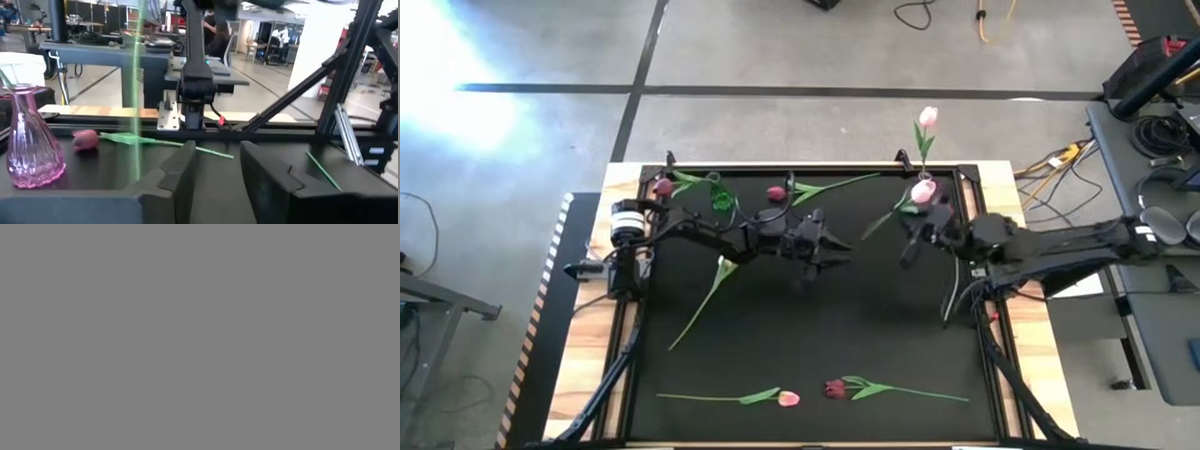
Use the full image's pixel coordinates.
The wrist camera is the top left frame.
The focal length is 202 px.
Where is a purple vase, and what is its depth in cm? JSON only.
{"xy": [31, 156], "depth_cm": 27.8}
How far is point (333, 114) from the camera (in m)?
0.506
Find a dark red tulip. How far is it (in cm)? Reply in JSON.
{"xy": [84, 140], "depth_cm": 37.3}
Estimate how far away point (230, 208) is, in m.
0.293
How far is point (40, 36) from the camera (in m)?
3.663
